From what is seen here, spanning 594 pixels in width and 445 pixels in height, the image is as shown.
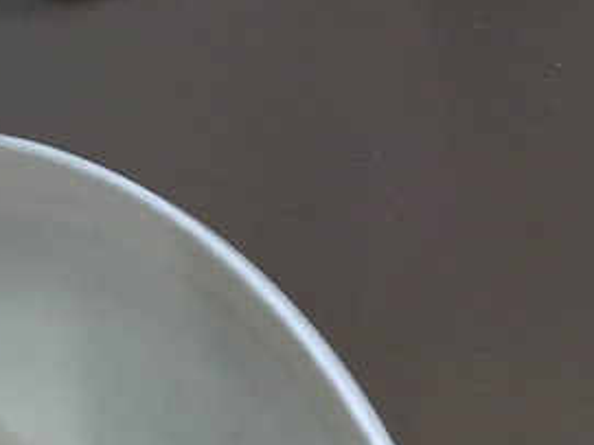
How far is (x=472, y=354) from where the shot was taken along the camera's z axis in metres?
0.30

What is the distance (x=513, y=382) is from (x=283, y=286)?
0.269 ft

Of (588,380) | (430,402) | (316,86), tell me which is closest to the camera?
(588,380)

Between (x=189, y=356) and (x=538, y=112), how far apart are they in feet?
0.55

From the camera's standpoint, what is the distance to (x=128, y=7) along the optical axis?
1.206 feet

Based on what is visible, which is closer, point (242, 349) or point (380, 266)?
point (242, 349)

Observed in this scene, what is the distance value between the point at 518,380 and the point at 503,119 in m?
0.08

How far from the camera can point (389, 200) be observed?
1.033 ft

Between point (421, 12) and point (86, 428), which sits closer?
point (86, 428)

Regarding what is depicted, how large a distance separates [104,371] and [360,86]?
17.5 centimetres

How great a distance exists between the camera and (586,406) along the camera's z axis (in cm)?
28.2

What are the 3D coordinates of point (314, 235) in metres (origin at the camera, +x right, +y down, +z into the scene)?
(0.006, 0.004, 0.327)

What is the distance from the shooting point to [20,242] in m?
0.17

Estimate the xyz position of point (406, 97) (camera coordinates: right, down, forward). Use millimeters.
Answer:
(34, -39, 314)

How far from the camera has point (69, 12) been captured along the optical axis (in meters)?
0.38

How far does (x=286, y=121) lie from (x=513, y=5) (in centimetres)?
8.3

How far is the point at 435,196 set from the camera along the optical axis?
30.8 cm

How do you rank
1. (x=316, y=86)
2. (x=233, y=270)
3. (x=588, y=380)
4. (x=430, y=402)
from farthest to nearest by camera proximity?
(x=316, y=86), (x=430, y=402), (x=588, y=380), (x=233, y=270)

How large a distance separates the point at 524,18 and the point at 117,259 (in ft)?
0.58

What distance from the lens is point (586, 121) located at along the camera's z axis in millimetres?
287

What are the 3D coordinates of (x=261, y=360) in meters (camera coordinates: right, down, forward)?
(-0.005, 0.021, 0.158)

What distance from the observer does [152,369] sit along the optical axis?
165 millimetres

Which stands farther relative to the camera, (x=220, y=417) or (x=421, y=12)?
(x=421, y=12)
